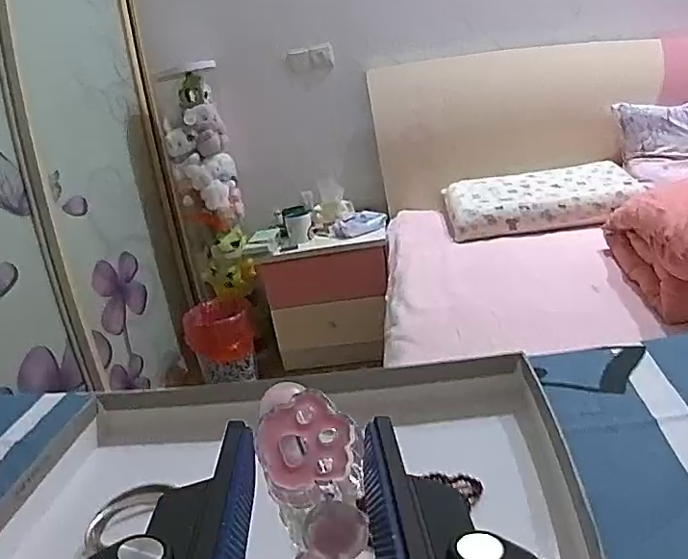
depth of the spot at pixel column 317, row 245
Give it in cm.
209 cm.
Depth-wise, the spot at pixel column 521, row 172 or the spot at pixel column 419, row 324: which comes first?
The spot at pixel column 419, row 324.
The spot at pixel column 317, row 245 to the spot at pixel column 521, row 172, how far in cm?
82 cm.
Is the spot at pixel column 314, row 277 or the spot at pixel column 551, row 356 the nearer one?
The spot at pixel column 551, row 356.
